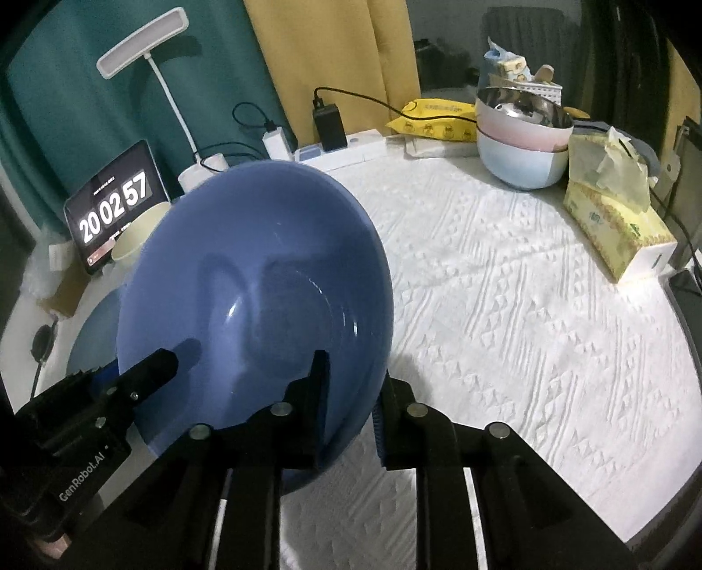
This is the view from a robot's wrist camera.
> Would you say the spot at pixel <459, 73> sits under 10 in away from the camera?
No.
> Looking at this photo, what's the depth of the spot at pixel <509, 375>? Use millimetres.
151 mm.
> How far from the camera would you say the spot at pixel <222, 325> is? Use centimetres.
17.5 cm.
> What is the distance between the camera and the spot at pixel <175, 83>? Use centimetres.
27.3 cm.
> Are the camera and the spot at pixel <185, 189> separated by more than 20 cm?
Yes.
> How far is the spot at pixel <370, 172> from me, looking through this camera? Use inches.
13.9 in.
